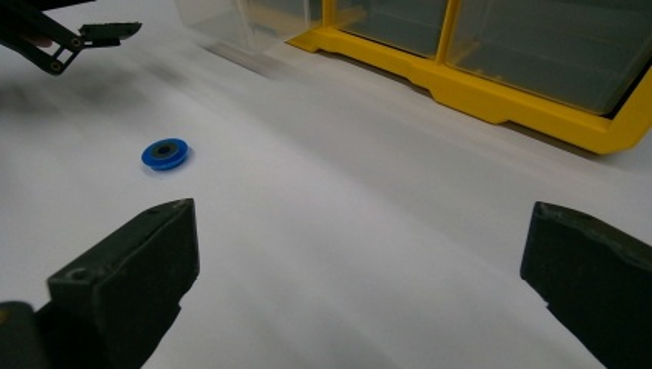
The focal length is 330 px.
the blue disc at (166, 152) est. width: 0.027 m
